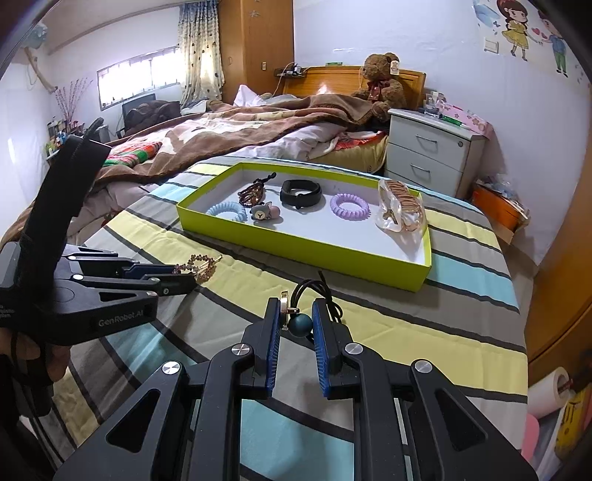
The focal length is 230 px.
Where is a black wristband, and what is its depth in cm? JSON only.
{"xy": [309, 199], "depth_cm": 27.7}
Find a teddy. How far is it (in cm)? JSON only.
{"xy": [385, 91], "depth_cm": 87.1}
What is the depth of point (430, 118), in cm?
75.2
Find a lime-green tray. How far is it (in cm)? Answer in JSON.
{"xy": [397, 273], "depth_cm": 17.8}
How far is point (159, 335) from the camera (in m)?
0.154
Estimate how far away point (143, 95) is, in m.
1.695
